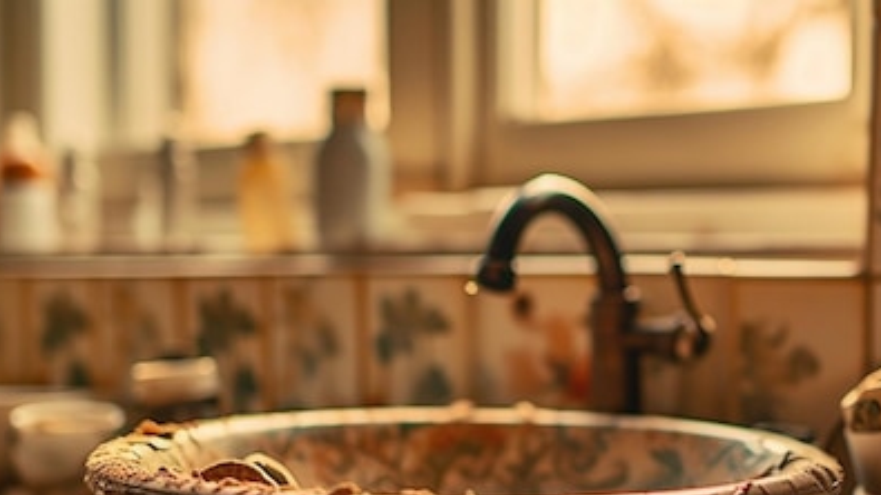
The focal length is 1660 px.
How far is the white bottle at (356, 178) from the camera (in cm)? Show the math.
Endpoints: (352, 88), (352, 249)
Physical size ~ 15.1 cm
Size in pixels = 249 - 88 = 161 px
Distance from the camera = focal length * physical size / size in pixels = 1660 * 15.1 / 161 = 155.7 cm
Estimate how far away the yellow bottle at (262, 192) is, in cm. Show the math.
Endpoints: (253, 133), (272, 251)
Physical size ~ 11.9 cm
Size in pixels = sqrt((272 - 253)**2 + (251 - 133)**2) = 120 px
Distance from the camera = focal length * physical size / size in pixels = 1660 * 11.9 / 120 = 164.6 cm
